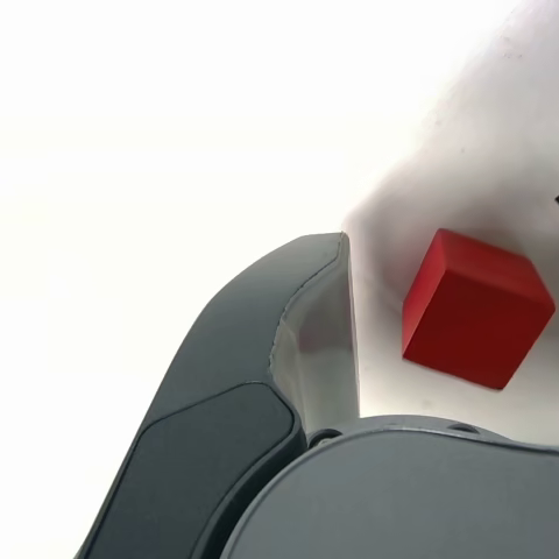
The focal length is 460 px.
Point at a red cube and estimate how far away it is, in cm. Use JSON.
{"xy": [479, 305], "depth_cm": 15.2}
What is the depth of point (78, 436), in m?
0.269
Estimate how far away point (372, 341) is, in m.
0.212
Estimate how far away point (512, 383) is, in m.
0.213
